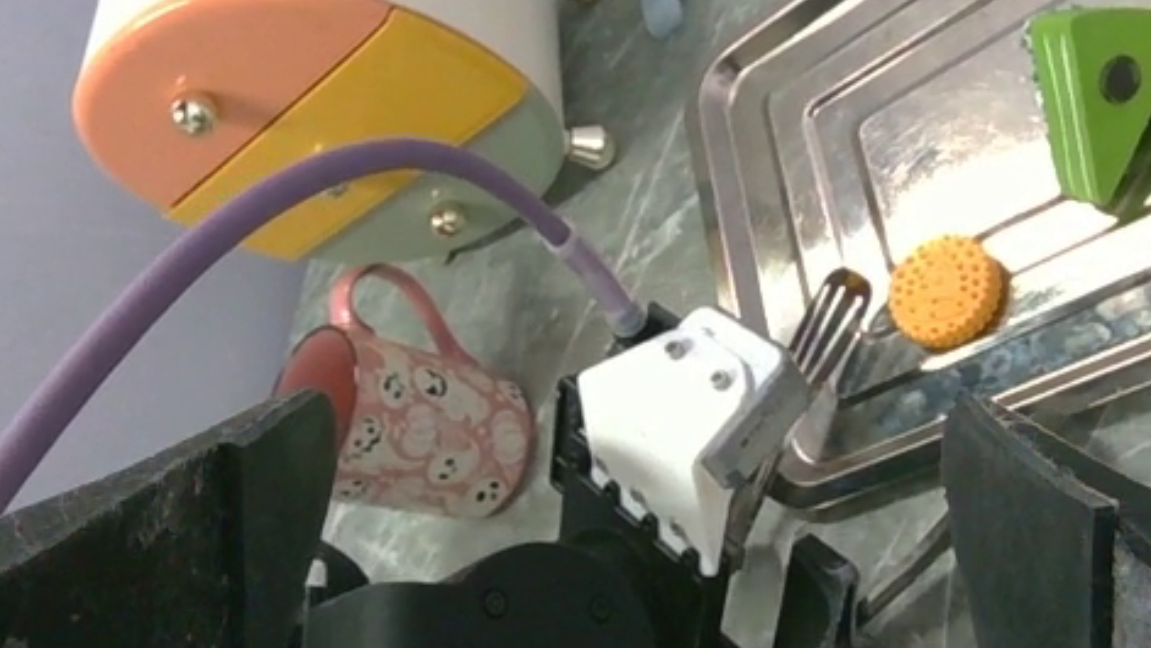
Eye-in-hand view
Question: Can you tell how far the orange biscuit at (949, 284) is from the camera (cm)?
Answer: It's roughly 43.1 cm from the lens.

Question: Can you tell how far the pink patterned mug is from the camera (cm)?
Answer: It's roughly 54.7 cm from the lens.

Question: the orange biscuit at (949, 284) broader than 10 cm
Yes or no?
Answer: No

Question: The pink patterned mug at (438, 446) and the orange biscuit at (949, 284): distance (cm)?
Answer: Just about 27.3 cm.

